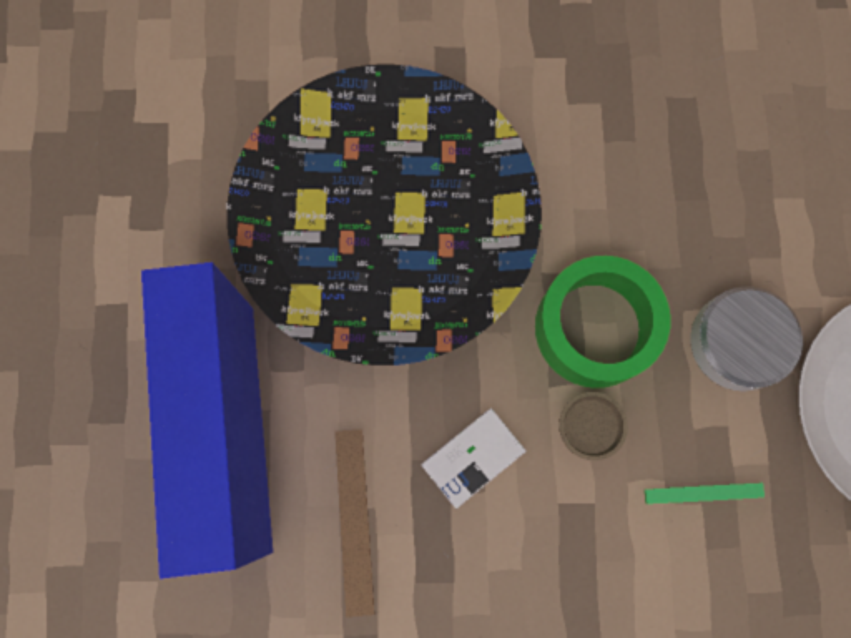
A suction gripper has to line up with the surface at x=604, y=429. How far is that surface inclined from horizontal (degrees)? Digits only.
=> 0
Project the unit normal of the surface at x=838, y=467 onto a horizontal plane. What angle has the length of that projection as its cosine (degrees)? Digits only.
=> 56
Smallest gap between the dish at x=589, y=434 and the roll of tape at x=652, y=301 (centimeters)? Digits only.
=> 0.5
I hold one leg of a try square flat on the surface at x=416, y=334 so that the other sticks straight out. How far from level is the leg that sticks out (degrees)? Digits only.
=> 63
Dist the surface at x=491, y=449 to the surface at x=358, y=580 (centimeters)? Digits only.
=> 15.1
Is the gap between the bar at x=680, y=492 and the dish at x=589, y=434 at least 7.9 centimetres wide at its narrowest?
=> No
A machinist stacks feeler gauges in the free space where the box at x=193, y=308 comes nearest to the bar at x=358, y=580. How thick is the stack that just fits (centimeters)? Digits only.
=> 5.6
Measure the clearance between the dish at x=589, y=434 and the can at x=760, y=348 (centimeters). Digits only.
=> 7.8
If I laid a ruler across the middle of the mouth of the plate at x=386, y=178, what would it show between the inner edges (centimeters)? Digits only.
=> 26.8
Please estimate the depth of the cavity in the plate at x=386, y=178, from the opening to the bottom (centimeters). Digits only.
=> 1.8
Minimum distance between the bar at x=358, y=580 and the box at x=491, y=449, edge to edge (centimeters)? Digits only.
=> 4.7
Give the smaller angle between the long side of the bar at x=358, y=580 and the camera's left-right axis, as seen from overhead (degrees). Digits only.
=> 85
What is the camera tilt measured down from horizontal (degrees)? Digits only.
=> 79
